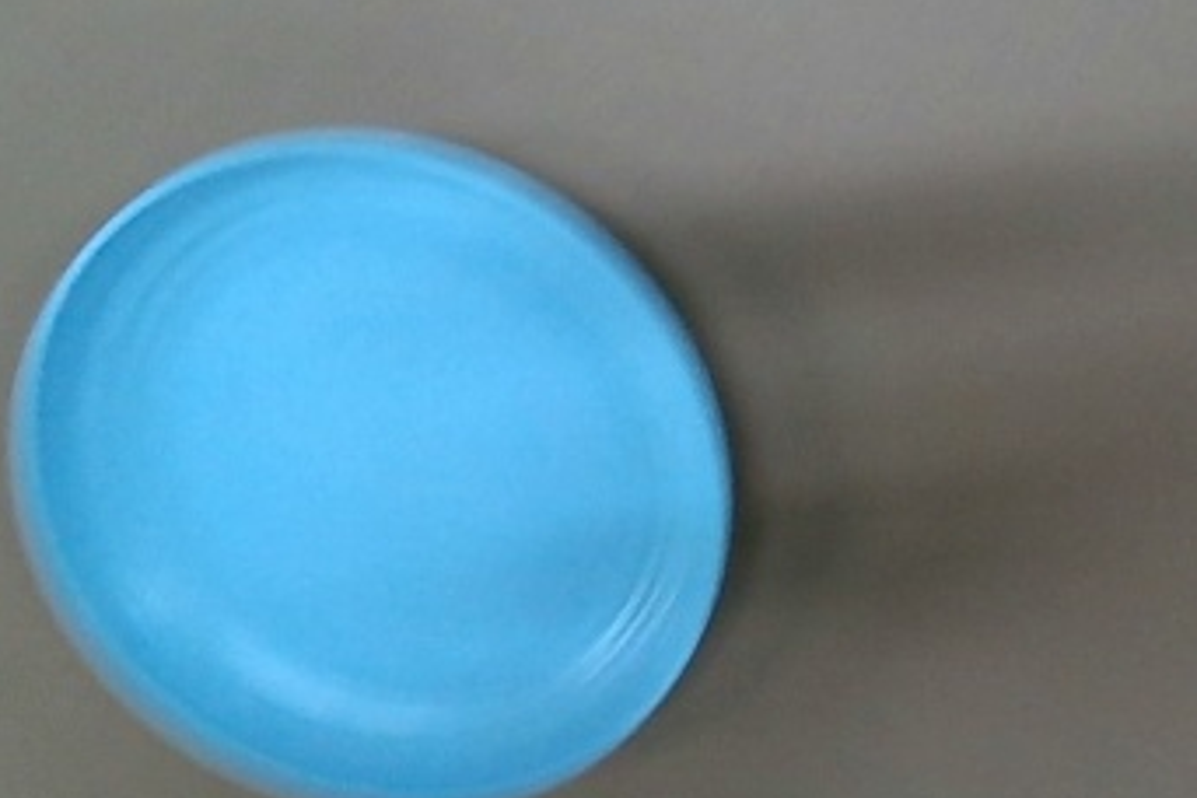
Question: Would a ruler show the blue plate as wider than 100 mm? (yes/no)
Answer: Yes

